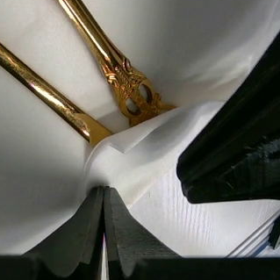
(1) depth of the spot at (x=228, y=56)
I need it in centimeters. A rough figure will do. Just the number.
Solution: 15
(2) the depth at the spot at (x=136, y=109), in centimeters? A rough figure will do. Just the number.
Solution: 13
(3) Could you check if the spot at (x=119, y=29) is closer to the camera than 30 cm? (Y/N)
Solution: Y
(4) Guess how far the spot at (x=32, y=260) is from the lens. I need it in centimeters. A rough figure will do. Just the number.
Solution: 3
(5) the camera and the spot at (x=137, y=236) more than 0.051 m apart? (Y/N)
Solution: Y
